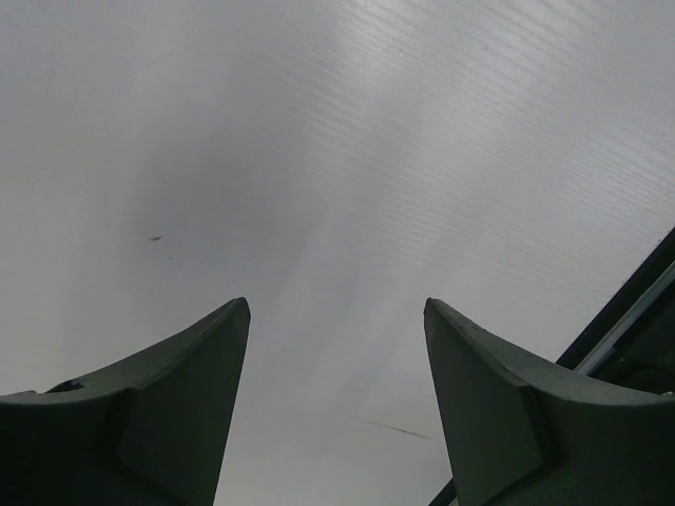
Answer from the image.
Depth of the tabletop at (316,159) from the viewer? It's 0.214 m away.
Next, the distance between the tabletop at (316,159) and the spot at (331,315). I get 0.097 m.
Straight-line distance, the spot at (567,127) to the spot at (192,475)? Approximately 0.222 m.
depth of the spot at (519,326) 0.266 m from the camera.
